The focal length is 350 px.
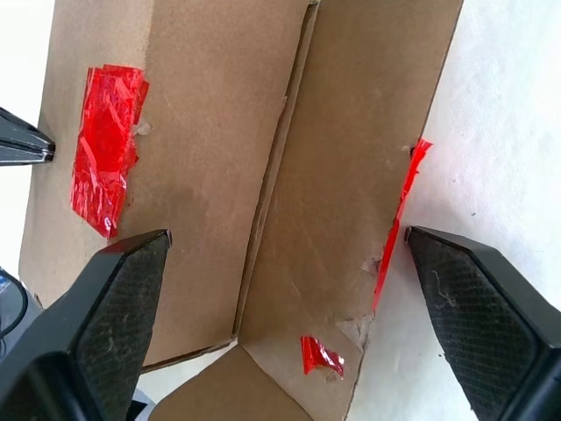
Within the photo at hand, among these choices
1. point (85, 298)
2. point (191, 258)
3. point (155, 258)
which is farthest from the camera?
point (191, 258)

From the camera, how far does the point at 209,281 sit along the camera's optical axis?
12.1 centimetres

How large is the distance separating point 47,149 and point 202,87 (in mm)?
75

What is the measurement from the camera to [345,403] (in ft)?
0.343

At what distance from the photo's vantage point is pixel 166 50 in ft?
0.280

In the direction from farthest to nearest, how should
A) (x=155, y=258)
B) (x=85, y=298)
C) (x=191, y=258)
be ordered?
(x=191, y=258) > (x=155, y=258) > (x=85, y=298)

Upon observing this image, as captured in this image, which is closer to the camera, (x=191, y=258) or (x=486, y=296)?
(x=486, y=296)

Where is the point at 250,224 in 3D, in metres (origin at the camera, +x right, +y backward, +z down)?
(-0.009, -0.127, 0.005)

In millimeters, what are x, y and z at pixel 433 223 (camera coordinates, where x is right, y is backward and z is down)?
(44, -95, 3)

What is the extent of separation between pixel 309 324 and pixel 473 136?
7.4cm

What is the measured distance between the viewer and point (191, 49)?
8.9 centimetres

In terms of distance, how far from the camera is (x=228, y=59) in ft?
0.321

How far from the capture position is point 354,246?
0.100 m

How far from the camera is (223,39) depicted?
94 millimetres

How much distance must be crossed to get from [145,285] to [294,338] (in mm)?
58

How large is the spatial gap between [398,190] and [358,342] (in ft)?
0.150

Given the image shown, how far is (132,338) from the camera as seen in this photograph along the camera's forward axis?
2.87 inches

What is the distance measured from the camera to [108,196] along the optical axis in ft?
0.295

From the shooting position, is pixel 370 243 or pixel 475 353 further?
pixel 370 243

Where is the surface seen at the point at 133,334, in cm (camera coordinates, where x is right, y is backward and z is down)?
(-3.0, -7.4, 2.7)

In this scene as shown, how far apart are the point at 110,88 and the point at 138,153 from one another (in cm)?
2.2

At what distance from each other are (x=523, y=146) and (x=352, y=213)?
0.046 metres

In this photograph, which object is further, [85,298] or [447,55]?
[447,55]
